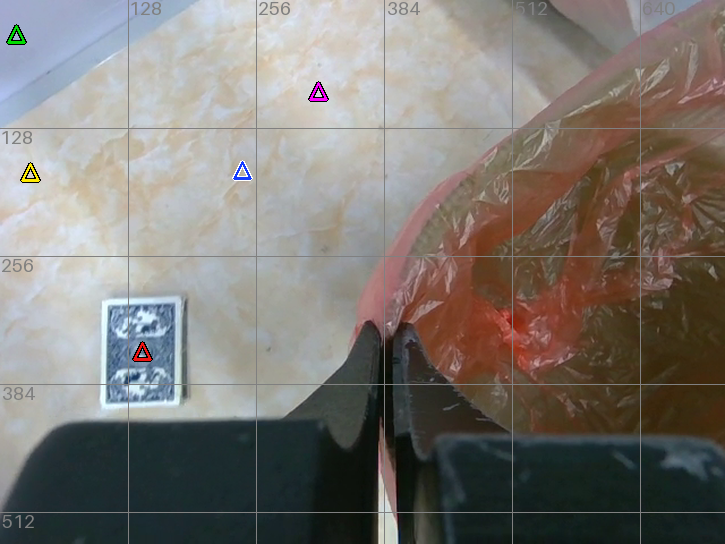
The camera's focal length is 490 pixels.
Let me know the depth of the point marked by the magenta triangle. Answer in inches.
18.2 inches.
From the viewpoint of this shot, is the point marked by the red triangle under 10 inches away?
Nope.
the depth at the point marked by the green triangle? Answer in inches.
16.7 inches.
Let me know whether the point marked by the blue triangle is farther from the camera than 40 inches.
Nope.
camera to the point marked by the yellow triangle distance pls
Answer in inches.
17.7 inches.
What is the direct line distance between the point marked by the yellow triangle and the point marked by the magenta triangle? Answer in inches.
10.5 inches.
